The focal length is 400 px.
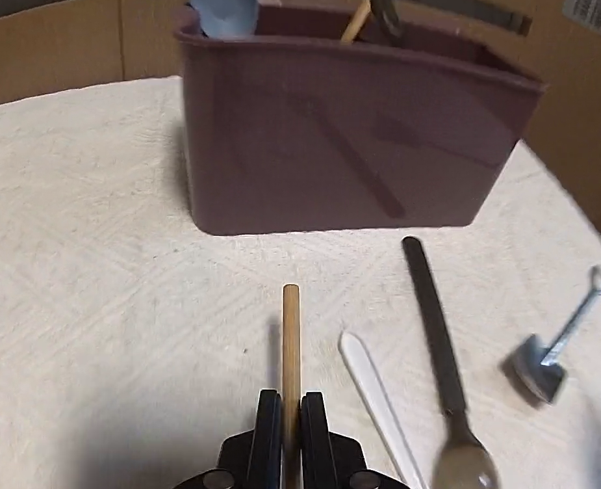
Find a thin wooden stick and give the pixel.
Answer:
(290, 338)

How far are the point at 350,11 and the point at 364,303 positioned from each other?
0.17m

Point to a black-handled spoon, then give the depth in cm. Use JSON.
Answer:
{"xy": [443, 370], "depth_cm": 16.8}

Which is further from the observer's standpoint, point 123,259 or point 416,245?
point 416,245

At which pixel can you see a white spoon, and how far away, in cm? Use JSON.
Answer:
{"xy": [375, 396], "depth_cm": 15.7}

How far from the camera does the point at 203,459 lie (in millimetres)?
129

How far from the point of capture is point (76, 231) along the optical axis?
0.20 metres

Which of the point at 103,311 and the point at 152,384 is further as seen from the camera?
the point at 103,311

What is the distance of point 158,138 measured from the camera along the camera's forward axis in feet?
0.89

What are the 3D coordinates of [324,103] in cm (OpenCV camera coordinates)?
(1.1, -6.4, 17.4)

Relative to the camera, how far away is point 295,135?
18.4 cm

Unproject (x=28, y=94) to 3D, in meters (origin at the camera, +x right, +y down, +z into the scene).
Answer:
(-0.278, -0.167, 0.327)

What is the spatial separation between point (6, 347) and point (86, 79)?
0.30m

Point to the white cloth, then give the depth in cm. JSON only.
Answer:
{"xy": [27, 312], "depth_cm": 15.9}

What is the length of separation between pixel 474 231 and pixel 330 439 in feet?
0.63

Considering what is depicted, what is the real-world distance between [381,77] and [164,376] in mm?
160

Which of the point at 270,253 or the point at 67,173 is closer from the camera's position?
the point at 270,253

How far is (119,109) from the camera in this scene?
301mm

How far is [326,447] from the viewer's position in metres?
0.09

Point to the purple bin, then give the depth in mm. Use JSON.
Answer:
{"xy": [345, 143], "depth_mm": 193}

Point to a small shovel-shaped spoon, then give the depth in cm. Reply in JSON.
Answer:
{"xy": [553, 351], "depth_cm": 18.4}

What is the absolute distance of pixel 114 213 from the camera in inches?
8.36

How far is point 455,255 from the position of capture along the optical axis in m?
0.23
